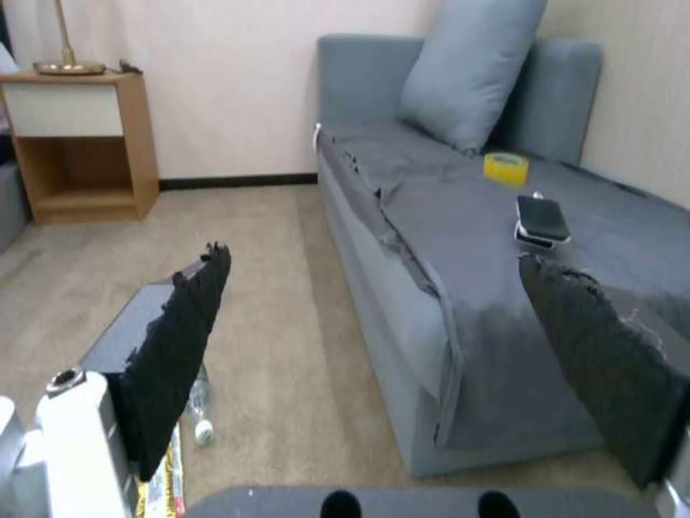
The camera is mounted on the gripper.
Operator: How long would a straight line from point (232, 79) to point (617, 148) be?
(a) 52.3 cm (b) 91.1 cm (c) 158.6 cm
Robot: c
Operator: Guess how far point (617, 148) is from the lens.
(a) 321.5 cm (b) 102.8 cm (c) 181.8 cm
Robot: b
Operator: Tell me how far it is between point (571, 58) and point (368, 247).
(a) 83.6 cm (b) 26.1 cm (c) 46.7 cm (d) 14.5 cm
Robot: a
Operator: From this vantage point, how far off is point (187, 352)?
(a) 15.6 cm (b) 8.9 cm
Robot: b
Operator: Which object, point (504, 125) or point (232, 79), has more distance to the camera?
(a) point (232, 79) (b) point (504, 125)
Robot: a
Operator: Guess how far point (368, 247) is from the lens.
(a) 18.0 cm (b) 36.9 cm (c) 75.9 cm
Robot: c
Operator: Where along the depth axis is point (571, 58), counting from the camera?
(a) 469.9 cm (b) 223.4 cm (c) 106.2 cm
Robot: c
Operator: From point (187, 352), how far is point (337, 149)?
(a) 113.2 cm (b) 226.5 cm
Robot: a
